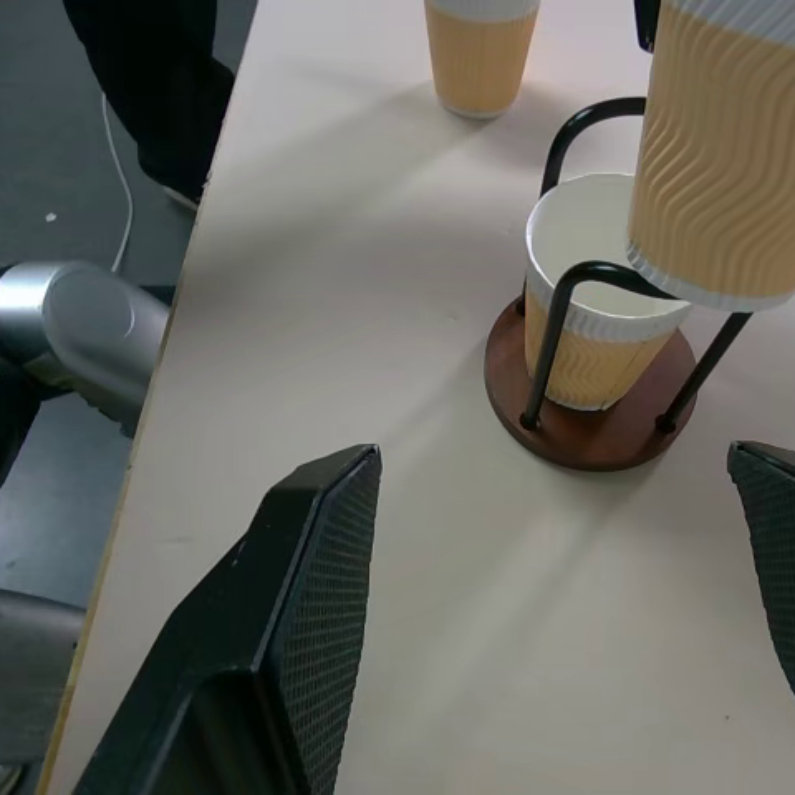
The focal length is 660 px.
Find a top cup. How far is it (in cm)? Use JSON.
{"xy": [479, 37], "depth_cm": 35.1}
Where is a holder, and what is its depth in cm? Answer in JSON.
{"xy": [611, 439], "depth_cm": 29.3}
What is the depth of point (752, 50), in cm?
13.5
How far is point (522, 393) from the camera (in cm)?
29.6
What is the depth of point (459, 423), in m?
0.311
